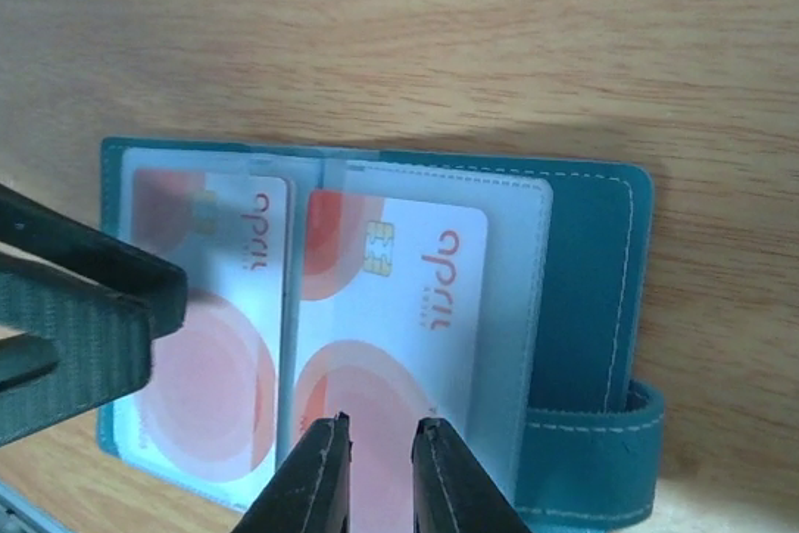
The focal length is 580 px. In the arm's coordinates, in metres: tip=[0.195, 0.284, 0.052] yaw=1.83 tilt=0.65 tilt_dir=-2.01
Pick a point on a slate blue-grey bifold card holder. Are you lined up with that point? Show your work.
Slate blue-grey bifold card holder: pixel (589, 448)
Going straight down, the gripper lands at: (438, 410)
Error right in the image: about 0.028 m
Error up in the image: about -0.003 m
Image right, in the arm's axes = (cos(yaw), sin(yaw)) = (cos(1.83), sin(1.83)) = (-0.256, 0.967)
Image up, in the arm's axes = (-sin(yaw), cos(yaw)) = (-0.967, -0.256)
Move = error right * image right + error up * image up = 0.028 * (-0.256, 0.967) + (-0.003) * (-0.967, -0.256) = (-0.004, 0.028) m
New position = tip + move = (0.195, 0.284) + (-0.004, 0.028) = (0.191, 0.312) m
Distance to move = sqrt((-0.004)^2 + 0.028^2) = 0.028 m
Lined up (within 0.02 m)? 0.028 >= 0.02, so no
